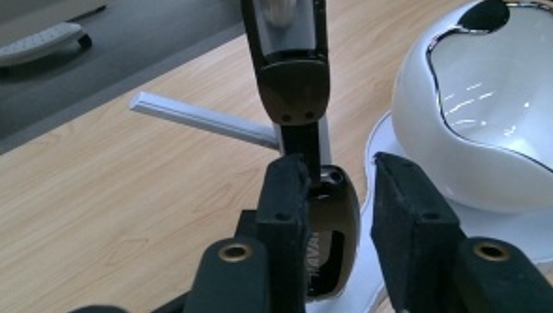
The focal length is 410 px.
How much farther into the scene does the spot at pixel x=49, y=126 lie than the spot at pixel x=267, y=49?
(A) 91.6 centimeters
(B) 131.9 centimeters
B
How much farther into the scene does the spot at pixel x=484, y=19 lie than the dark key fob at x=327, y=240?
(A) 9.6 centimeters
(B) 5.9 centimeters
B
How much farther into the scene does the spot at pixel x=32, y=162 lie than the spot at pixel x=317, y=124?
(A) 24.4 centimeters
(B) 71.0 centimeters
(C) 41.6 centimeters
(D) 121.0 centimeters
A
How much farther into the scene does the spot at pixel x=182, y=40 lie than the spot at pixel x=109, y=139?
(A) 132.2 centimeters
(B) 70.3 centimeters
A
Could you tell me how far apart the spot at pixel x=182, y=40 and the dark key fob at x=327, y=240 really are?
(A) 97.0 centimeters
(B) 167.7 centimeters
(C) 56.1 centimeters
B
